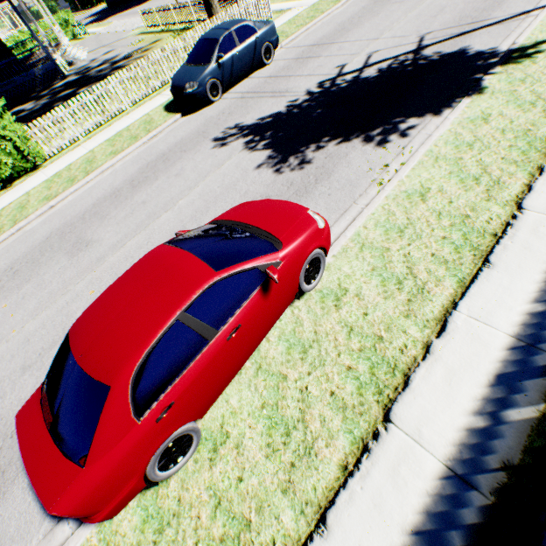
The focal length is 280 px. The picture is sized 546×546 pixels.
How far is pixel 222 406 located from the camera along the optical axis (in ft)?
12.7

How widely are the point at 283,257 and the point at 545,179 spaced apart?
4731 millimetres

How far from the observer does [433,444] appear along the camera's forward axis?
304 centimetres

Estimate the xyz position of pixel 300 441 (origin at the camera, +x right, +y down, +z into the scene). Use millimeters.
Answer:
(334, 2043, 3374)

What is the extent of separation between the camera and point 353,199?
575 cm

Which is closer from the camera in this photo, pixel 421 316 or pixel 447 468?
pixel 447 468

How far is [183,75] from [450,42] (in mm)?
8950

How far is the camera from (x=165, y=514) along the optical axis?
10.8 ft

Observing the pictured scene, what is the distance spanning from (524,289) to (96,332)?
5.42 m

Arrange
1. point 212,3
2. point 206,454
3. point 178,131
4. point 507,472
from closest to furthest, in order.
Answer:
point 507,472
point 206,454
point 178,131
point 212,3

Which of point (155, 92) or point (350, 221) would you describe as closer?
point (350, 221)

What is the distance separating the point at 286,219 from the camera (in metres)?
4.32

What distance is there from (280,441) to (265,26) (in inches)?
547

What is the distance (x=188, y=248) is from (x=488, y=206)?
16.0 feet

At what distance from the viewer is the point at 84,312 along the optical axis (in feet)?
11.5

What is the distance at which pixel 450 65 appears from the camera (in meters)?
7.92

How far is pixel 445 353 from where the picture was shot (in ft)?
11.6

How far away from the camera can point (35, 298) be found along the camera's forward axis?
21.3ft

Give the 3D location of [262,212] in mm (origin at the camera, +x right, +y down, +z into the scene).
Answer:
(-165, -997, 4604)

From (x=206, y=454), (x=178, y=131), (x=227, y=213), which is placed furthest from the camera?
(x=178, y=131)

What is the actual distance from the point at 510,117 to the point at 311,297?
578 cm

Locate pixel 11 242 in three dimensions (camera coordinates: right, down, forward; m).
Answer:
(-7.82, -0.90, 8.42)

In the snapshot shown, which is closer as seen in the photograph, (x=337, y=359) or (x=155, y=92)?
(x=337, y=359)
